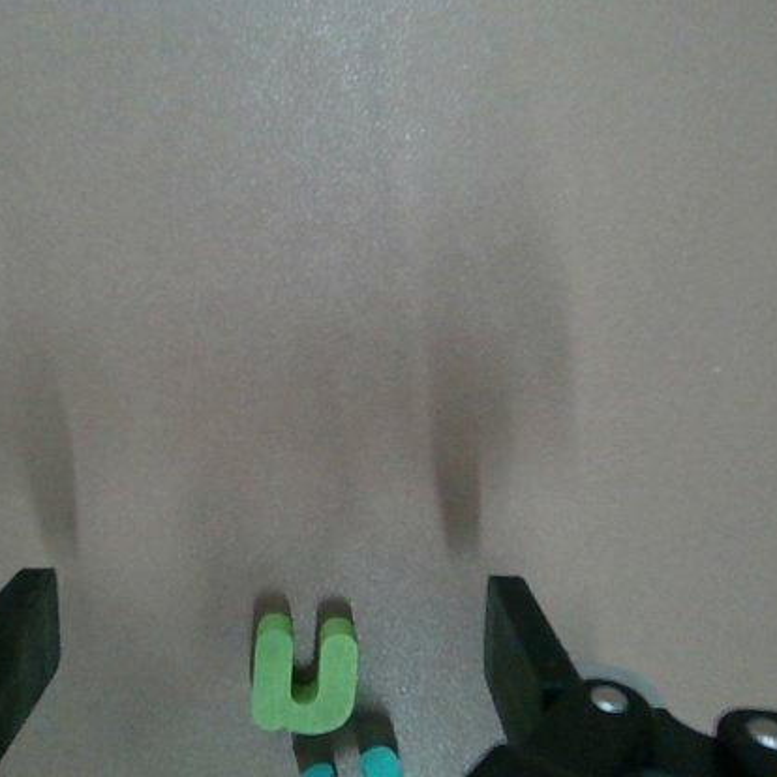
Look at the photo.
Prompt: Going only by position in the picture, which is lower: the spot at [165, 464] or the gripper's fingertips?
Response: the gripper's fingertips

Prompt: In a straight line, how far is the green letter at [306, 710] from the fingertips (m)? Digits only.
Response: 0.024

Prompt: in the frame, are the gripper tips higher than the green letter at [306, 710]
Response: yes

